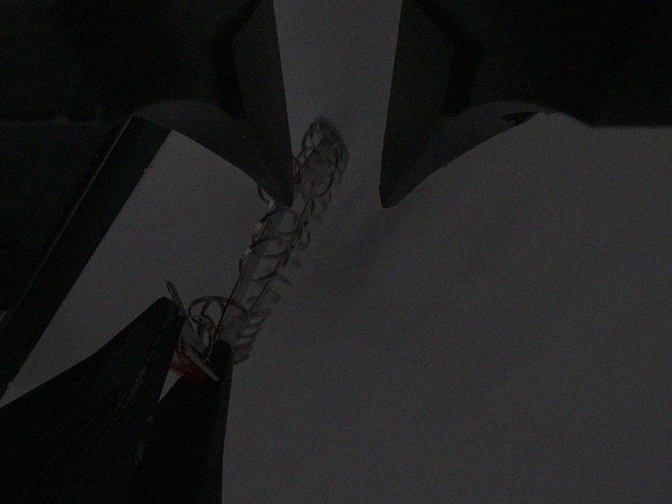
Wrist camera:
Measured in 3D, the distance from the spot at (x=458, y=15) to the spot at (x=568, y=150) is 32.4 cm.
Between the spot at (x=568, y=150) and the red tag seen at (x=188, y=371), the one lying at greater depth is the spot at (x=568, y=150).
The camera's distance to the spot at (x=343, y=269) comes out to 37.0 cm.
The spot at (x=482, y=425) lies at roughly 42.4 cm from the camera.
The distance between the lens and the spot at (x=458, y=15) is 6.7 cm.
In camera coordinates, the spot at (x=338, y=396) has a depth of 41.3 cm.
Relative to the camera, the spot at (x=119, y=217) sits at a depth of 35.6 cm.
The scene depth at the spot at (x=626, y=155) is 33.9 cm.
